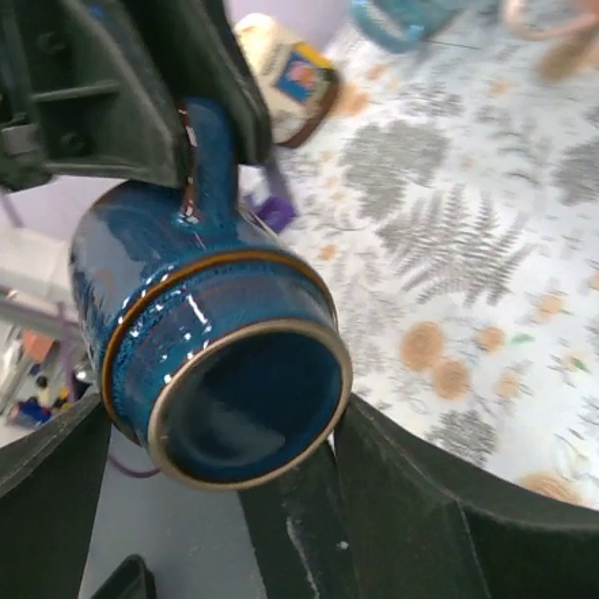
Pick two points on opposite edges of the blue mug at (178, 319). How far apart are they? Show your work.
Actual size ≈ 4.9 cm
Edges: (95, 369), (291, 253)
Size in pixels = √((291 - 95)² + (369 - 253)²) = 228 px
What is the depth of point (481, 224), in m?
0.40
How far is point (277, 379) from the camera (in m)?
0.11
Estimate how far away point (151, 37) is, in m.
0.15
